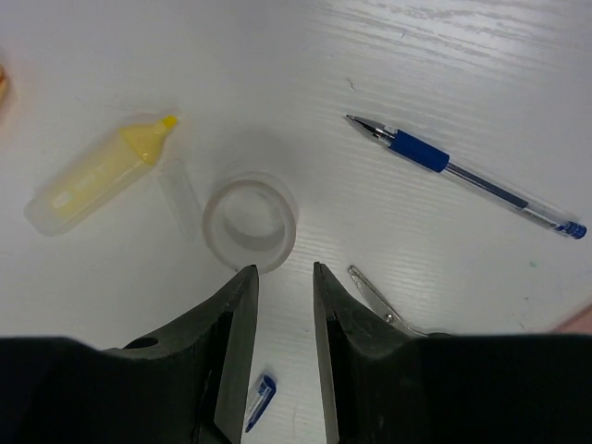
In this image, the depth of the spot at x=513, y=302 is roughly 21.5 centimetres.
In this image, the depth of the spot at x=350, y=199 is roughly 19.9 centimetres.
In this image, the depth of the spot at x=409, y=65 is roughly 17.6 centimetres.
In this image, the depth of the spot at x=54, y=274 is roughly 22.3 centimetres.
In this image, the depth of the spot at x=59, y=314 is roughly 23.3 centimetres.
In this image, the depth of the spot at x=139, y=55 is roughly 17.9 centimetres.
